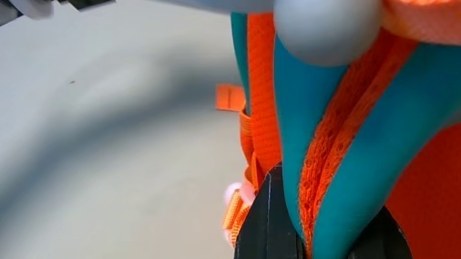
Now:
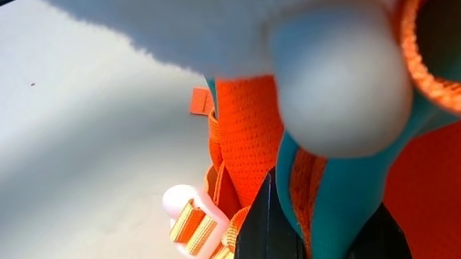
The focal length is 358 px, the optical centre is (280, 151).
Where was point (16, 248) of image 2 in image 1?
[72, 233]
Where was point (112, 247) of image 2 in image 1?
[155, 232]
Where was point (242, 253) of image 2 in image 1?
on the gripper
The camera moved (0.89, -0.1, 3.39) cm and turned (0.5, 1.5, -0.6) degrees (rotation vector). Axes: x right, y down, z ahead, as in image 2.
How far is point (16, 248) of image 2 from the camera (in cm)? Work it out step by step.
In image 1: (72, 233)
Lens distortion: small
Without the rotation = (72, 233) rotated by (-0.5, -1.5, 0.6) degrees = (58, 235)
Shift in x = 58 − 16 = 42 px
Pixels from centre = 58 − 280 = -222 px
Depth = (focal length × move right − pixels from centre × move ahead) / shift = (358 × 0.89 − (-222) × 3.39) / 42 = (318.62 − (-752.58)) / 42 = 1071.2 / 42 = 25.5 cm
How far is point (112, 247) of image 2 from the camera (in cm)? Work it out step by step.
In image 1: (155, 232)
Lens distortion: small
Without the rotation = (155, 232) rotated by (-0.5, -1.5, 0.6) degrees = (143, 235)
Shift in x = 143 − 112 = 31 px
Pixels from centre = 143 − 280 = -137 px
Depth = (focal length × move right − pixels from centre × move ahead) / shift = (358 × 0.89 − (-137) × 3.39) / 31 = (318.62 − (-464.43)) / 31 = 783.05 / 31 = 25.3 cm
